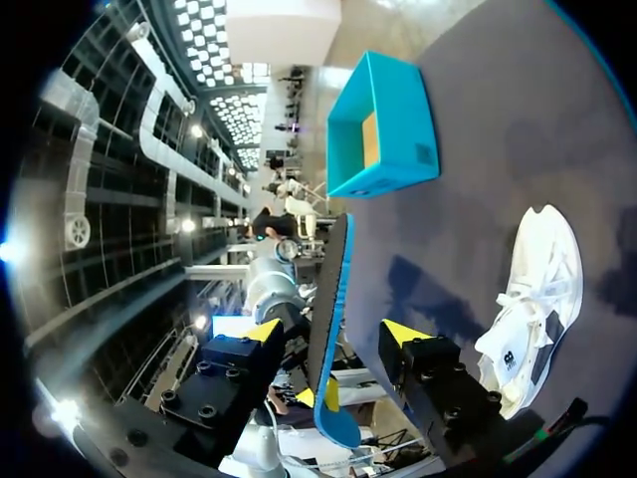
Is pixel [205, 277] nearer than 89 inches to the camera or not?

nope

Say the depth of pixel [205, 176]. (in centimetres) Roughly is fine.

591 centimetres

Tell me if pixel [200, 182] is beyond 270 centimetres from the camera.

yep

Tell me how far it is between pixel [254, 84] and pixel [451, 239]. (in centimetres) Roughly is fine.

748 centimetres

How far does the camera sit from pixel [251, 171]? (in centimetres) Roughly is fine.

705 centimetres

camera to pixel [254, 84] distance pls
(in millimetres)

4968 millimetres

